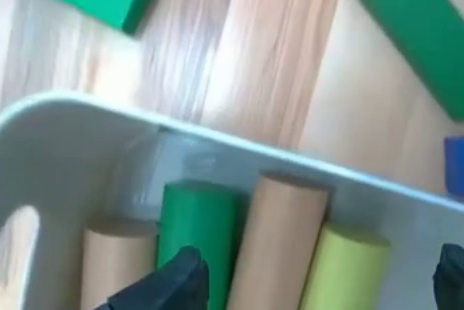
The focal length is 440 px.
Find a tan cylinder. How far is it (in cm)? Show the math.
Location: (276, 250)
Endpoints: (240, 248), (308, 266)
Size in pixels = √((308 - 240)² + (266 - 248)²) = 70 px
Real size ≈ 2.8 cm
Depth = focal length · real size / size in pixels = 440 · 2.8 / 70 = 17.6 cm
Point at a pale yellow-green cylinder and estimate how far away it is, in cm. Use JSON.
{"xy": [337, 298], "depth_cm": 16.8}
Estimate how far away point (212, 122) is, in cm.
18.8
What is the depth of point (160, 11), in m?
0.180
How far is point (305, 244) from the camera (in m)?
0.167
